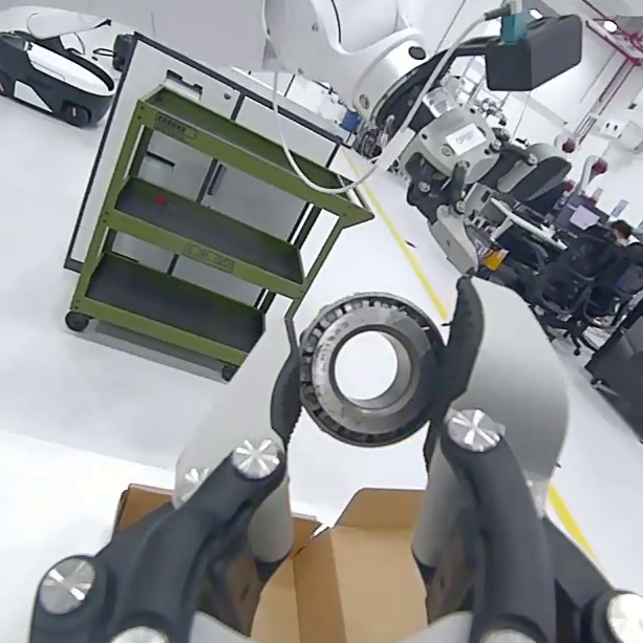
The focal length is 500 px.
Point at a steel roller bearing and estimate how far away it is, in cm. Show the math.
Position in the image: (389, 418)
Opposite edges: (372, 294), (372, 446)
Size in pixels = 446 − 294 = 152 px
Real size ≈ 3.8 cm
Distance from the camera = focal length × real size / size in pixels = 500 × 3.8 / 152 = 12.5 cm
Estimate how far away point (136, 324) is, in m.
1.575
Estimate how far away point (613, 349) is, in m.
3.457
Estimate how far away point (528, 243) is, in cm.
401.6
